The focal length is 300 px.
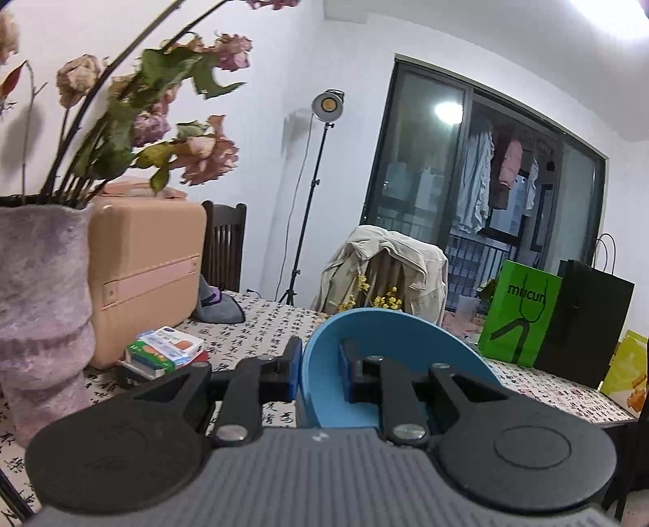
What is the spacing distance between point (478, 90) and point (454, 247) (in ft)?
7.057

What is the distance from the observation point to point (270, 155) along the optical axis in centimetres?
166.3

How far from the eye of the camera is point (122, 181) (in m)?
0.343

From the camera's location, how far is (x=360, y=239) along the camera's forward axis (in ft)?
4.721

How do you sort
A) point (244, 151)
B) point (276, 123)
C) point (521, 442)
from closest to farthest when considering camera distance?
1. point (521, 442)
2. point (244, 151)
3. point (276, 123)

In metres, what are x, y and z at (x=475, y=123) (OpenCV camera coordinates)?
(1.578, -1.508, 2.560)

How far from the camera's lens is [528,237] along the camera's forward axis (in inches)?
139.27

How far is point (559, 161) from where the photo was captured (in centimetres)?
206.3

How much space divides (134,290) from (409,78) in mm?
2487

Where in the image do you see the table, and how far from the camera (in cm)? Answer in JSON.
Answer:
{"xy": [268, 324], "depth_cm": 68.9}

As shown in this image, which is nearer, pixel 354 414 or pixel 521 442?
pixel 521 442

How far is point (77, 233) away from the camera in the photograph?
18.8 centimetres

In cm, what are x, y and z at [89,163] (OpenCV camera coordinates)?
(-19.8, -9.1, 19.0)

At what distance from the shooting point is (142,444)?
4.8cm

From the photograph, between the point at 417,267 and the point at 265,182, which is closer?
the point at 417,267

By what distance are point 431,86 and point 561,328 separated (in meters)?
2.168

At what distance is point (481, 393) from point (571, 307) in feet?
2.901

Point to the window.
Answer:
(479, 178)

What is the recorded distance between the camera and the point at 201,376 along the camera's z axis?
87mm
